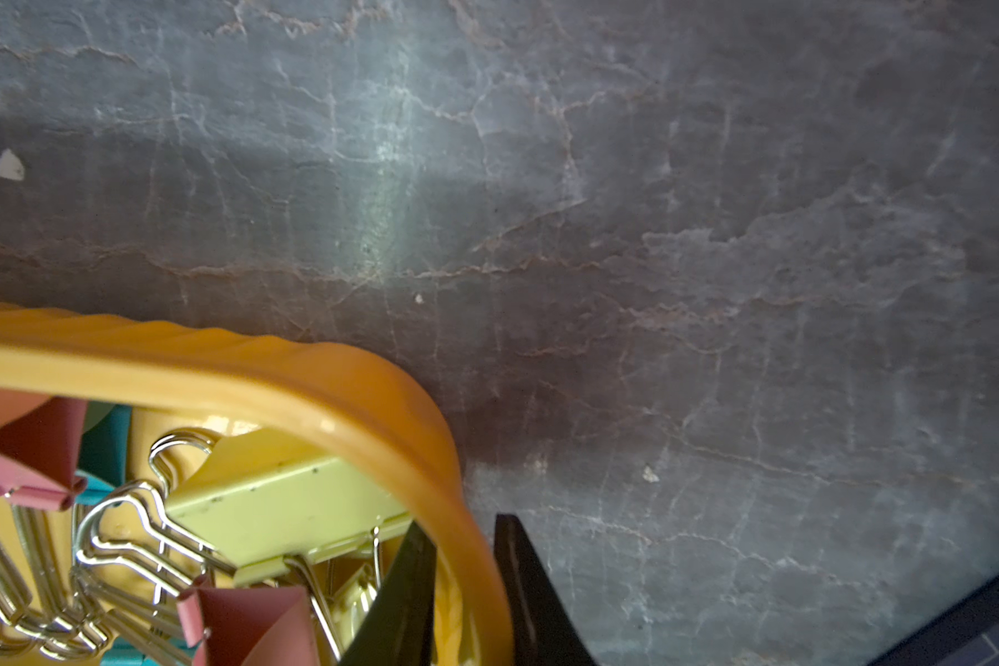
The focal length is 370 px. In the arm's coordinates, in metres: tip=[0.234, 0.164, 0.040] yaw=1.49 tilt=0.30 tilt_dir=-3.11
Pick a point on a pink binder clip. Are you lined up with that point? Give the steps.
Pink binder clip: at (257, 634)
Spot straight below the gripper: (465, 471)
Error right in the image: about -0.051 m
Error up in the image: about -0.020 m
Image right, in the arm's axes = (cos(yaw), sin(yaw)) = (cos(1.49), sin(1.49)) = (0.081, 0.997)
Image up, in the arm's axes = (-sin(yaw), cos(yaw)) = (-0.997, 0.081)
Move = error right * image right + error up * image up = -0.051 * (0.081, 0.997) + (-0.020) * (-0.997, 0.081) = (0.016, -0.052) m
New position = tip + move = (0.234, 0.164) + (0.016, -0.052) = (0.250, 0.112) m
Length of the move = sqrt(0.016^2 + (-0.052)^2) = 0.054 m
Lined up (within 0.02 m)? 0.054 >= 0.02, so no
